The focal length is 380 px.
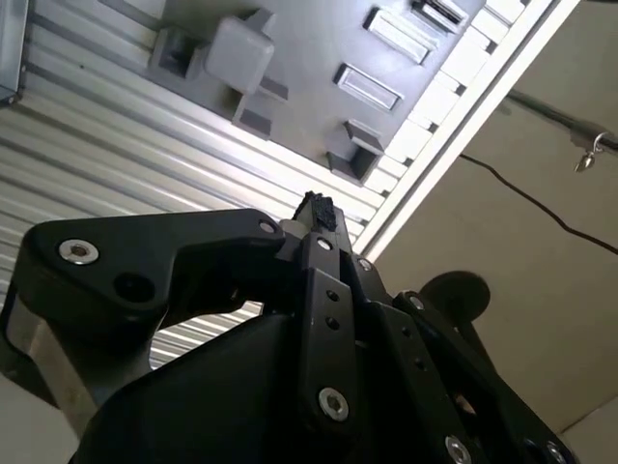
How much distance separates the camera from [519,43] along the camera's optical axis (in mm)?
322

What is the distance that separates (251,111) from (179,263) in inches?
10.72

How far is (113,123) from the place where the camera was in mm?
342

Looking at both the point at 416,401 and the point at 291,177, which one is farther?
the point at 291,177

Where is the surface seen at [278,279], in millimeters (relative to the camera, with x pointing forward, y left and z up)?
(111, 9, -14)

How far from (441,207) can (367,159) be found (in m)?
1.061

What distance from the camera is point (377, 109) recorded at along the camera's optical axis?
33.8 centimetres

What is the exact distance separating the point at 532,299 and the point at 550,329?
10.10 inches

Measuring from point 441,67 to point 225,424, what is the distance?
13.55 inches

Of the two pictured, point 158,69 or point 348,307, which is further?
point 158,69

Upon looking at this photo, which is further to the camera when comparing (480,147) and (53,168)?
(480,147)

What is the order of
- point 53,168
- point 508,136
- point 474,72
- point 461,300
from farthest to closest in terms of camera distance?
point 461,300
point 508,136
point 53,168
point 474,72

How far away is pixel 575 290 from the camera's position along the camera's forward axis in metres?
1.604

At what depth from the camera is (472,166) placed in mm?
1238

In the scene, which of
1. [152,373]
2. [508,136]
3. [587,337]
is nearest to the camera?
[152,373]

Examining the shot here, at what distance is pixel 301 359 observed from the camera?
2.72 inches

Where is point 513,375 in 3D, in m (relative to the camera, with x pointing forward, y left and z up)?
(1.934, -1.049, -0.737)

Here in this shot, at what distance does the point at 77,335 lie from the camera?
0.217ft

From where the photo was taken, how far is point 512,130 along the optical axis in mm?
1176

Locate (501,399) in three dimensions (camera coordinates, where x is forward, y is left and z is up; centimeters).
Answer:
(8.7, -4.4, -3.9)

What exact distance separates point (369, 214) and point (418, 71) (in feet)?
0.490

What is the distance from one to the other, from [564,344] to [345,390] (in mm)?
2193

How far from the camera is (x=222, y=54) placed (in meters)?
0.184
